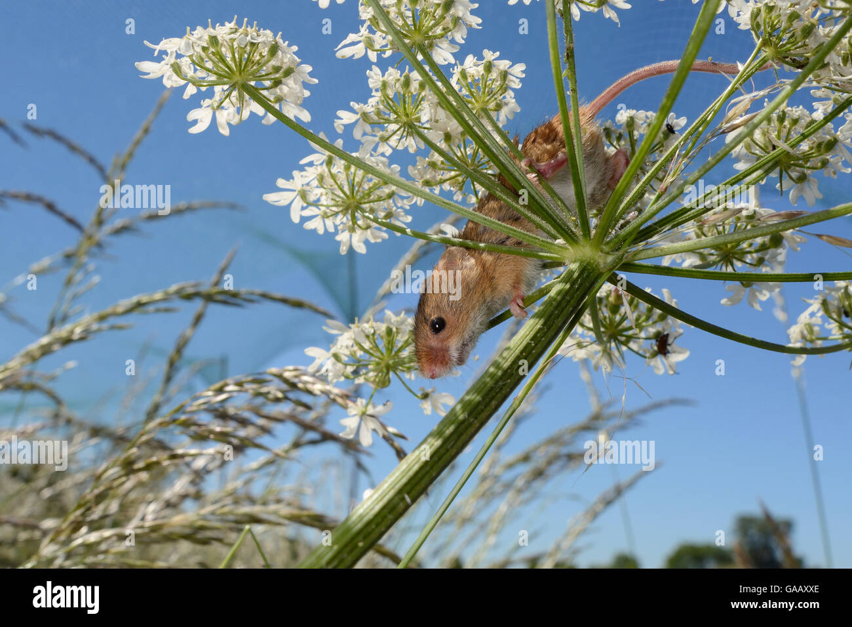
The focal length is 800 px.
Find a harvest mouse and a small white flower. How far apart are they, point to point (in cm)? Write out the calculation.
Harvest mouse: pixel (508, 270), depth ≈ 14.4 cm
Small white flower: pixel (365, 420), depth ≈ 14.7 cm
Difference across the image ≈ 3.8 cm
Depth difference = 14.7 − 14.4 = 0.3 cm
Straight-line distance = √(difference across the image² + depth difference²) = √(3.8² + 0.3²) = 3.8 cm
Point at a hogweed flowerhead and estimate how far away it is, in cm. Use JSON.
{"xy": [232, 73], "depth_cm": 12.6}
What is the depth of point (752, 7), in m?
0.12
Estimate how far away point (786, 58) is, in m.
0.12
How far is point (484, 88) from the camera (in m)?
0.14
